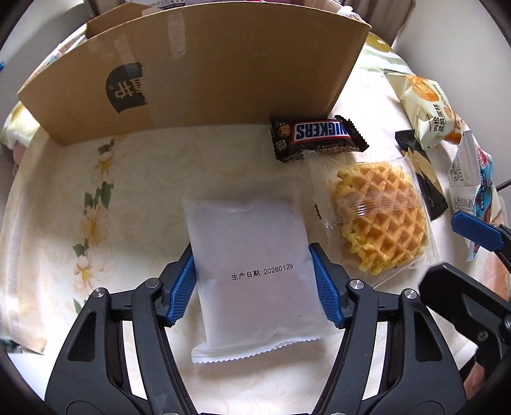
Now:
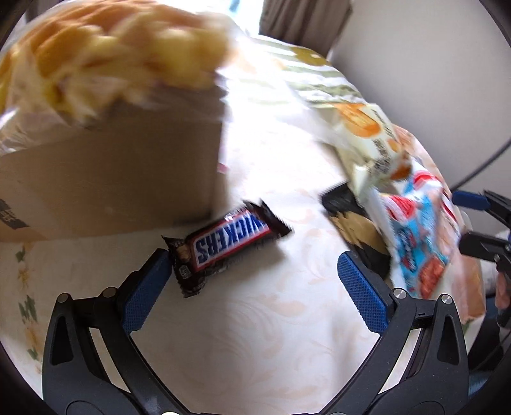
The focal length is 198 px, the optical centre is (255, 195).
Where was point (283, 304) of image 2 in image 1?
hidden
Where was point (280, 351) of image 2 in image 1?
hidden
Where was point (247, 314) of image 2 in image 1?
hidden
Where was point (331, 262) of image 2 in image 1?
hidden
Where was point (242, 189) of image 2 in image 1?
[342, 114]
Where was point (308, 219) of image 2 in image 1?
[387, 147]
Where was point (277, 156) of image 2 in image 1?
[364, 101]
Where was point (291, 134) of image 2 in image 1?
[373, 91]
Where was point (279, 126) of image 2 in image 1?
[364, 83]
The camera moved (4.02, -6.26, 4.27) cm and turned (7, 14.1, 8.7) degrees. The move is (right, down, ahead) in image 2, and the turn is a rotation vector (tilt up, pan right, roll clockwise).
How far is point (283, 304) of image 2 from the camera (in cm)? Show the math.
Match in image 1: hidden, so can't triangulate
Estimated depth ~ 11.6 cm
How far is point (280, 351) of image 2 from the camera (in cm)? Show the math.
Match in image 1: hidden, so can't triangulate
Estimated depth ~ 9.8 cm
